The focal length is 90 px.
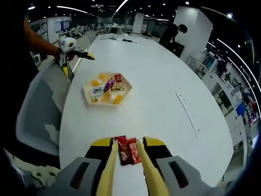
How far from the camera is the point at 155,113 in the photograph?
347 mm

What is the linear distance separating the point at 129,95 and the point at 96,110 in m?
0.160

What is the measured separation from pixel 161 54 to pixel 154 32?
579.0 cm

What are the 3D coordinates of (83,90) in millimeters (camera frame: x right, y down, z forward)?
(-212, -41, 360)

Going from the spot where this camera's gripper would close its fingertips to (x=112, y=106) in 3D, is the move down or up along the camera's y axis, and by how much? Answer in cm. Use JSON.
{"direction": "up", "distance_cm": 3.1}

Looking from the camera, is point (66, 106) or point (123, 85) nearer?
point (66, 106)

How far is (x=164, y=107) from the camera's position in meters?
0.375

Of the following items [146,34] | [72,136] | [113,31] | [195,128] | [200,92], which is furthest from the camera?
[146,34]

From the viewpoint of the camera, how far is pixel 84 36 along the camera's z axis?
4317 mm

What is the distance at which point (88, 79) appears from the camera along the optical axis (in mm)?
412

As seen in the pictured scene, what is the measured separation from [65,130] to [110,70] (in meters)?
0.406

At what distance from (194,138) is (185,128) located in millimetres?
81

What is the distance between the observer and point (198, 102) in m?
0.455

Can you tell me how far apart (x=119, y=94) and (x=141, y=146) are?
302 mm

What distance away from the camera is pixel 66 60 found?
0.278 meters

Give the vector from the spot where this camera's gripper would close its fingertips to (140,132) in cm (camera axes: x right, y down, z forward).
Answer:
(2.7, 6.1, 15.7)

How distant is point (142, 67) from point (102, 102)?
389 mm

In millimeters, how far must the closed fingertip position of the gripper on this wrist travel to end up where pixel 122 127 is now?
168

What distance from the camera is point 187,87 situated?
20.99 inches

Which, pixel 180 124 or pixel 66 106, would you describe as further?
pixel 180 124

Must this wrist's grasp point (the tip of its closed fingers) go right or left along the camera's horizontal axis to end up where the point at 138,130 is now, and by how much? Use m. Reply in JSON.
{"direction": "right", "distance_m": 0.022}

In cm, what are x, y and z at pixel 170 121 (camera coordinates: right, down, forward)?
(17.9, 9.3, 33.1)

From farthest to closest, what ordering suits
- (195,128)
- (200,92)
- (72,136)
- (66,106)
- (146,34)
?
(146,34)
(200,92)
(195,128)
(66,106)
(72,136)

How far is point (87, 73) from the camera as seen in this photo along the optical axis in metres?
0.440

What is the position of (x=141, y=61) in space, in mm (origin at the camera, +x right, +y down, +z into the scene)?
(105, -308, 639)

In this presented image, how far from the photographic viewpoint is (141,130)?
11.42 inches

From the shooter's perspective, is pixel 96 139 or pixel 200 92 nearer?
pixel 96 139
